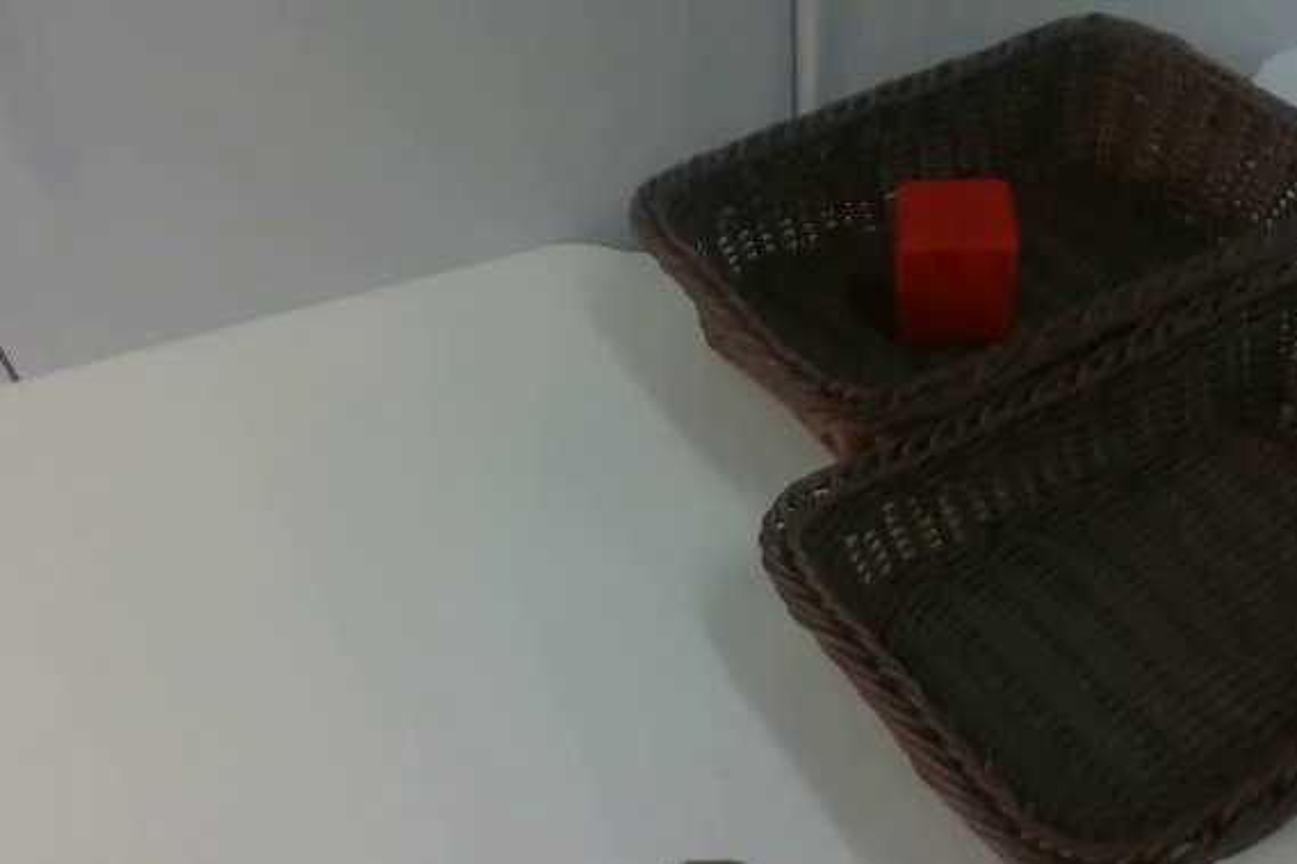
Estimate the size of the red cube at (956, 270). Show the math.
Actual span ≈ 6.7 cm
Opposite edges: (954, 181), (959, 338)
Span in pixels = √((959 − 954)² + (338 − 181)²) = 157 px
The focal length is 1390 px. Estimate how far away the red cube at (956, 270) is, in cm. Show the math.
Distance from the camera = focal length × actual span ÷ span in pixels = 1390 × 6.7 ÷ 157 = 59.3 cm
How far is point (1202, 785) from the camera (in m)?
0.478
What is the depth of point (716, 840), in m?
0.490
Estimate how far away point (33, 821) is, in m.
0.507
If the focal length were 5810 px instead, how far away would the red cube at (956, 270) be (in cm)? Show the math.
Distance from the camera = focal length × actual span ÷ span in pixels = 5810 × 6.7 ÷ 157 = 247.9 cm
